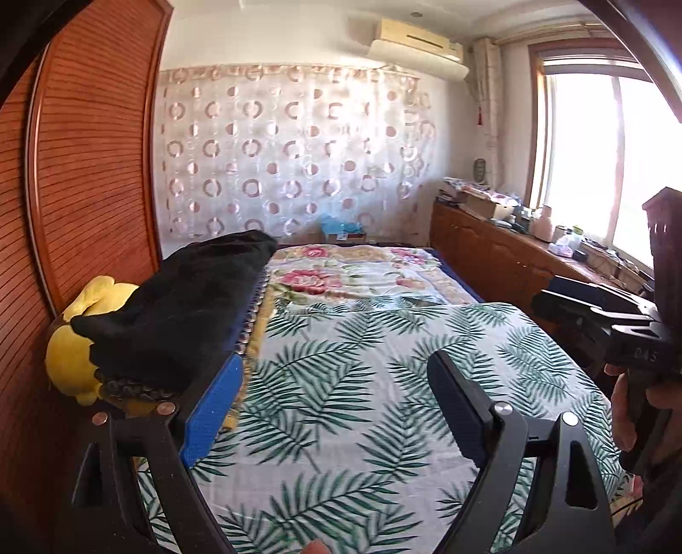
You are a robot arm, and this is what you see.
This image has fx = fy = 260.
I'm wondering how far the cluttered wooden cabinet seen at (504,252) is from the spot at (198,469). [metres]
approximately 1.8 metres
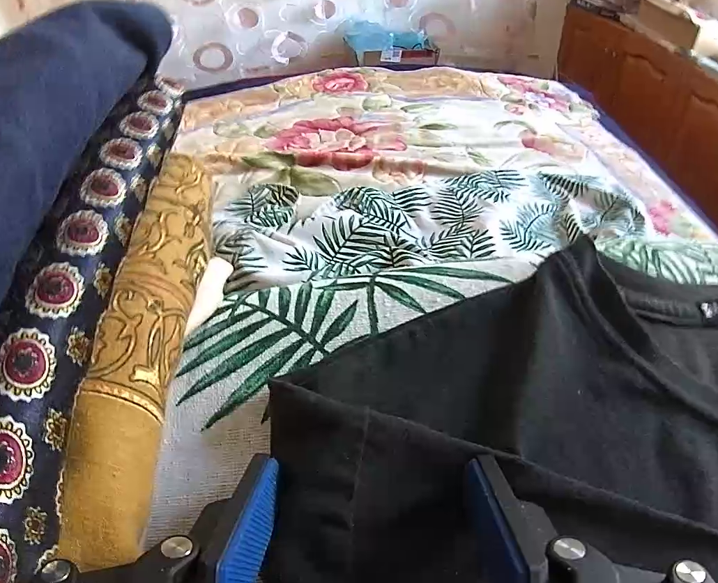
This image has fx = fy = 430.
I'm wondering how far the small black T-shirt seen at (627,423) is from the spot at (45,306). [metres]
approximately 0.2 metres
